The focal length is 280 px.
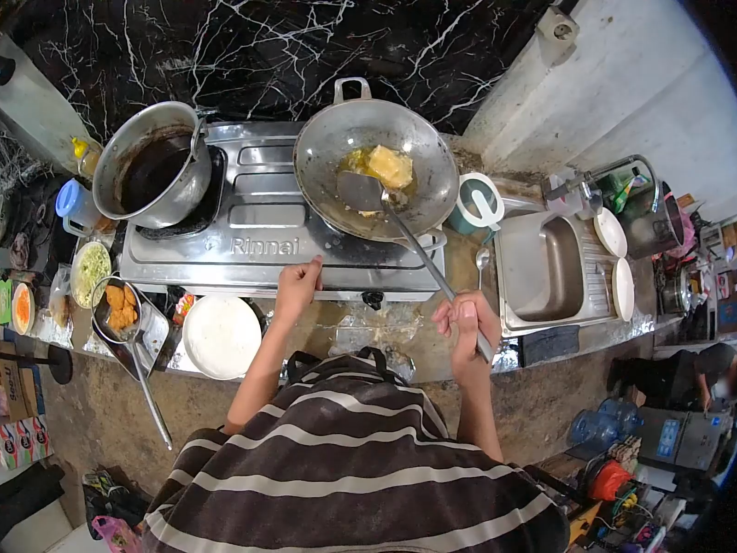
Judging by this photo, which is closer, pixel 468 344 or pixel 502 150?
pixel 468 344

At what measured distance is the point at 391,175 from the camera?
20.57 inches

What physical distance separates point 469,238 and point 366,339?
14.53 inches

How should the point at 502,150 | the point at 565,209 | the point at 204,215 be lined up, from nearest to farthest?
1. the point at 204,215
2. the point at 502,150
3. the point at 565,209

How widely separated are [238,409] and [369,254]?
1.165 ft

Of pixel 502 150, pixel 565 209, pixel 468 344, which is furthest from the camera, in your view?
pixel 565 209

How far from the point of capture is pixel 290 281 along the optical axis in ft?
1.472

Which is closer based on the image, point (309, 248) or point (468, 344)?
point (468, 344)

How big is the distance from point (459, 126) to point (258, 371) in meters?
0.707

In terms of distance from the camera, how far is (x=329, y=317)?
0.621m

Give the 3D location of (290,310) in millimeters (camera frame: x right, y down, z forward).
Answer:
(-122, 54, 428)

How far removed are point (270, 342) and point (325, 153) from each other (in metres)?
0.351

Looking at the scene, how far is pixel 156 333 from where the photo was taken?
548 millimetres

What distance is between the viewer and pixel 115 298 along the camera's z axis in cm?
50.6

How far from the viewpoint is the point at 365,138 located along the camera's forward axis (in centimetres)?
53.2

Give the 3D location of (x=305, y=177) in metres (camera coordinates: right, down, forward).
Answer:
(-0.103, -0.166, 0.446)

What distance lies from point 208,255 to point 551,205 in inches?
38.16

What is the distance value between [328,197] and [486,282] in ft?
1.490

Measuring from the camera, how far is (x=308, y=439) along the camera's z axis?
272 millimetres

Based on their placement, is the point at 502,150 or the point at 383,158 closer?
the point at 383,158

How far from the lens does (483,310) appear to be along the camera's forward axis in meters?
0.278

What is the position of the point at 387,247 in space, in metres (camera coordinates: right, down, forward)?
(0.037, -0.054, 0.536)

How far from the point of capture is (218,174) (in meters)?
0.504
